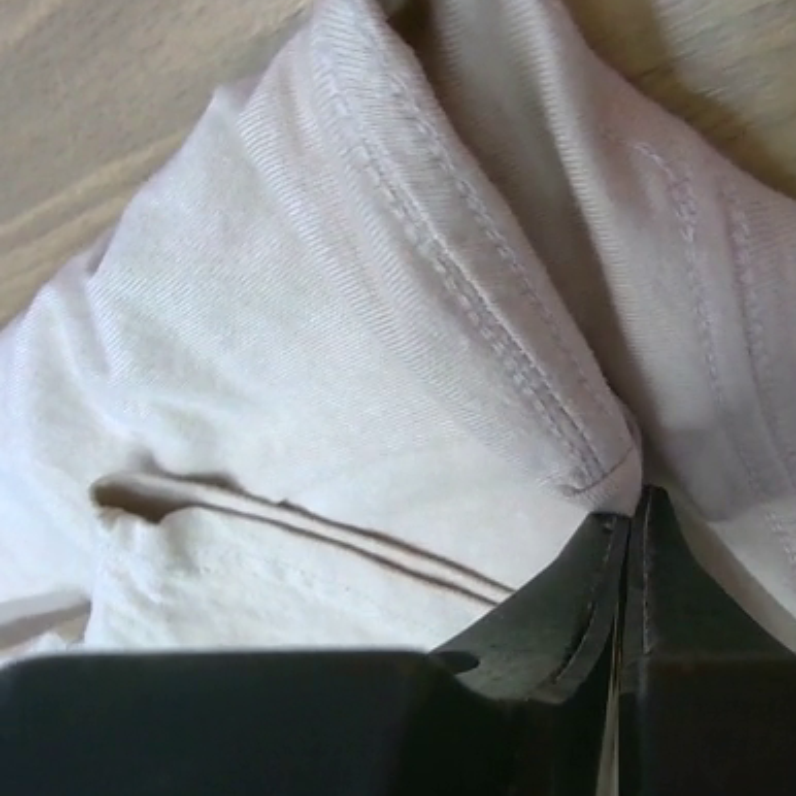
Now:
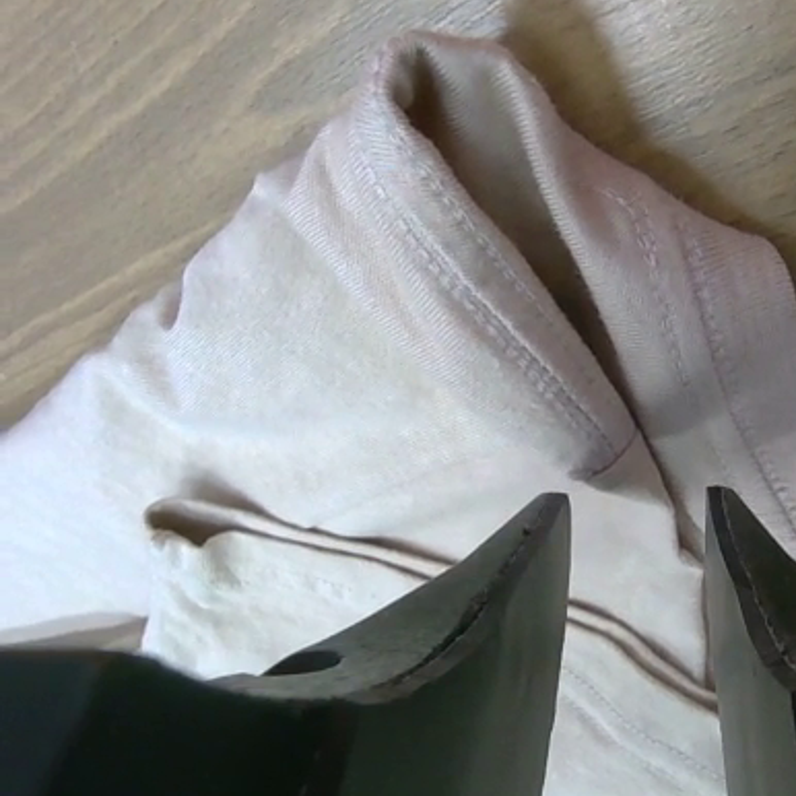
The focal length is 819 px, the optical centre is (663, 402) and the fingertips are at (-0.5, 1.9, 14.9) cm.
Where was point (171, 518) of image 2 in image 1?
[121, 494]
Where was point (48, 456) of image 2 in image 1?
out of view
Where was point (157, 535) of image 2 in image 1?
[105, 513]
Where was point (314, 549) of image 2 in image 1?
[285, 530]
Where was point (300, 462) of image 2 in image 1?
[262, 429]
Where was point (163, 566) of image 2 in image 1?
[111, 550]
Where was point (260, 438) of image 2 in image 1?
[213, 399]
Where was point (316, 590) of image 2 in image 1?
[285, 579]
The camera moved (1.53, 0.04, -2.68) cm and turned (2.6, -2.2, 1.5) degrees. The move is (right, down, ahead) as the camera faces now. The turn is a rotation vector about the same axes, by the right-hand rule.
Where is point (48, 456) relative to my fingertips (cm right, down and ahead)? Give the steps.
In image 1: out of view, so can't triangulate
Depth: about 21.4 cm
Right of the camera: about -16.3 cm
Down from the camera: about 1.5 cm
From the fingertips = (right, down, depth) - fingertips = (-16.3, 1.5, 21.4) - (-0.5, 1.9, 14.9) = (-15.8, -0.4, 6.5) cm
Between the fingers? no
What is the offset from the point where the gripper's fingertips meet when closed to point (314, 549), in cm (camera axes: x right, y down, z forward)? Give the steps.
In image 1: (285, 530)
Lens distortion: small
Without the rotation = (285, 530) rotated by (-2.6, 2.2, -1.5) degrees = (323, 575)
Disparity in y = 575 - 549 = 26 px
Pixels from centre = 575 - 402 = 173 px
Depth = (focal length * move down - pixels from centre * move ahead) / disparity = (819 * 0.04 - 173 * (-2.68)) / 26 = (32.76 - (-463.64)) / 26 = 496.4 / 26 = 19.1 cm
Right of the camera = (x - centre x) * depth / focal length = (314 - 663) * 19.1 / 819 = -8.1 cm
Down from the camera = (y - centre y) * depth / focal length = (549 - 402) * 19.1 / 819 = 3.4 cm
From the fingertips = (right, down, depth) - fingertips = (-8.1, 3.4, 19.1) - (-0.5, 1.9, 14.9) = (-7.6, 1.5, 4.2) cm
Between the fingers? no
